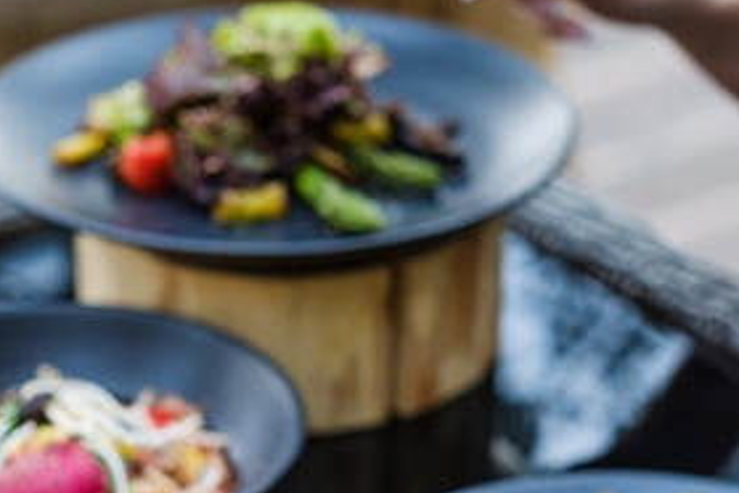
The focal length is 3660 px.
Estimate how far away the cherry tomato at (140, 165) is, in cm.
162.1
